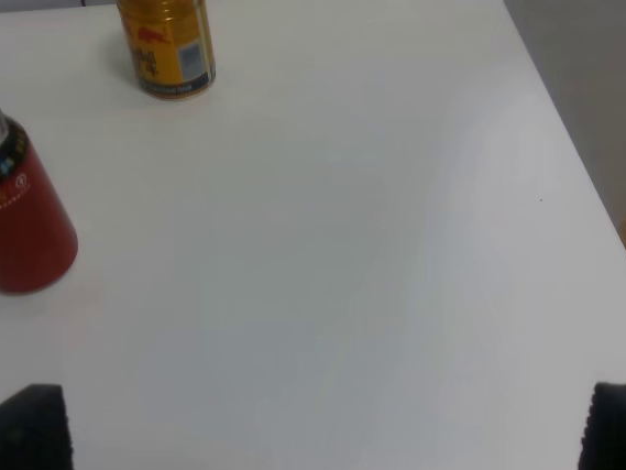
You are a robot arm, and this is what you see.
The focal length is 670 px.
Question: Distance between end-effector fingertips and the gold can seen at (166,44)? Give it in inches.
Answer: 17.4

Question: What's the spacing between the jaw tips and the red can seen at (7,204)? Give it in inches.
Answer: 12.3

